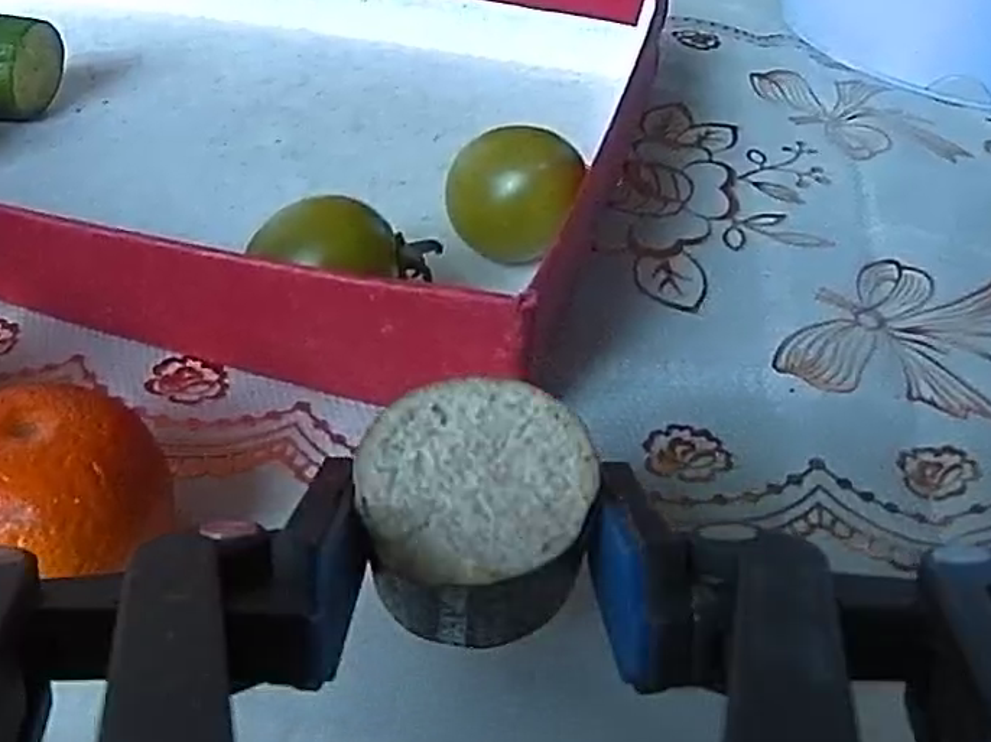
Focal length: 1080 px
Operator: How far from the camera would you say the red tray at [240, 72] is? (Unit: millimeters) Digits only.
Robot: 358
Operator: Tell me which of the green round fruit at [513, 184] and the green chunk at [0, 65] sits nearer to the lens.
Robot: green round fruit
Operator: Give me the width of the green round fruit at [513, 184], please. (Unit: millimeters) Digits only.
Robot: 30
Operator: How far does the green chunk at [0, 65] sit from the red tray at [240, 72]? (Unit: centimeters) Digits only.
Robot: 8.3
